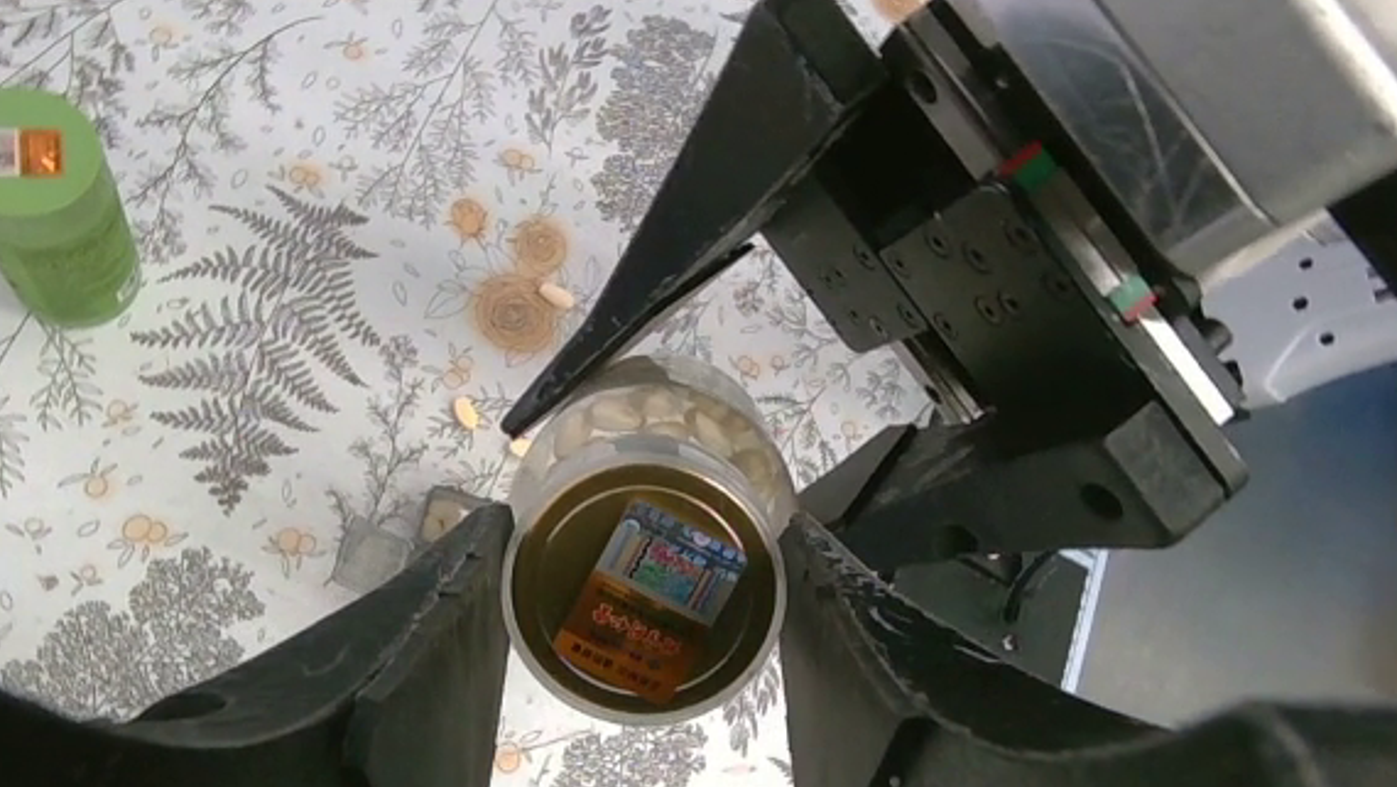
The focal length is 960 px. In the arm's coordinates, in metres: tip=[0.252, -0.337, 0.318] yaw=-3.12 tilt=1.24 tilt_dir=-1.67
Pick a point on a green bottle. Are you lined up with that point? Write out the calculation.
Green bottle: at (20, 160)
Spot straight below the gripper: (640, 527)
Gap right in the image ≈ -0.157 m
Gap up in the image ≈ 0.150 m
Image right, in the arm's axes = (cos(yaw), sin(yaw)) = (cos(-3.12), sin(-3.12)) = (-1.000, -0.022)
Image up, in the arm's axes = (-sin(yaw), cos(yaw)) = (0.022, -1.000)
Move = gap right · image right + gap up · image up = -0.157 · (-1.000, -0.022) + 0.150 · (0.022, -1.000) = (0.160, -0.147) m
Target = tip + move = (0.252, -0.337) + (0.160, -0.147) = (0.412, -0.484) m
Length of the move = √(0.160² + (-0.147)²) = 0.217 m
Lined up (within 0.02 m)? 0.217 ≥ 0.02, so no
